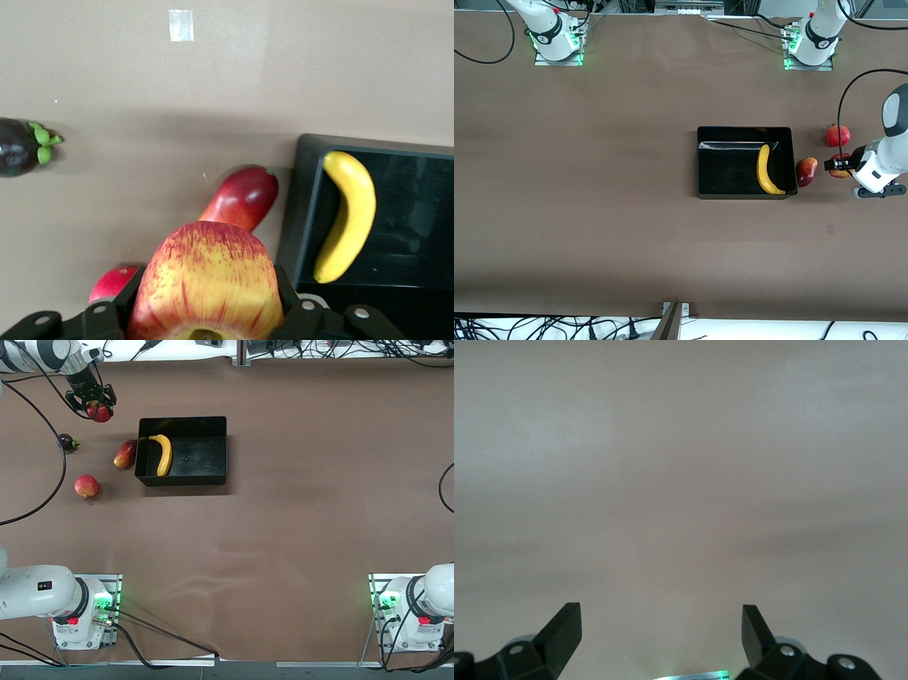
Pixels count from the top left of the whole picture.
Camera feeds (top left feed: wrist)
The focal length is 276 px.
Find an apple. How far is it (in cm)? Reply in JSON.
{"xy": [206, 280], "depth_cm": 9.8}
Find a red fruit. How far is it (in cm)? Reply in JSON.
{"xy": [113, 283], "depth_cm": 33.5}
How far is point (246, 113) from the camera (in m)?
0.319
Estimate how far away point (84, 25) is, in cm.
27.9
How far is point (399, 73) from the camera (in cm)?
31.4
